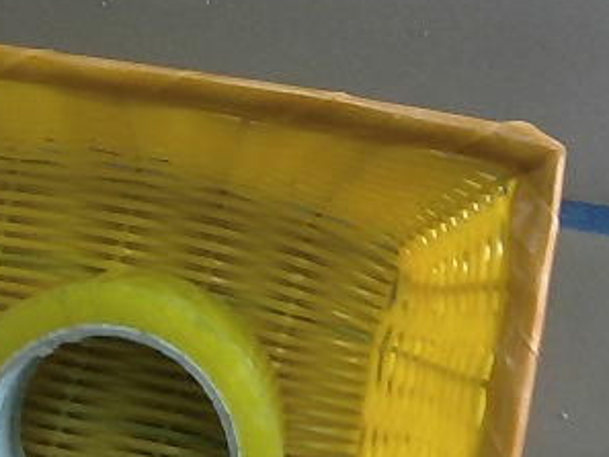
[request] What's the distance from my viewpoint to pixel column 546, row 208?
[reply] Looks like 28 centimetres.
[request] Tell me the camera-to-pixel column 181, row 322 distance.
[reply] Estimated at 28 centimetres.
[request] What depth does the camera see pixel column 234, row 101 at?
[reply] That's 28 centimetres.
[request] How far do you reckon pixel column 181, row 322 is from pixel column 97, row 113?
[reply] The distance is about 7 centimetres.
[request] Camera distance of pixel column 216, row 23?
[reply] It's about 34 centimetres away.
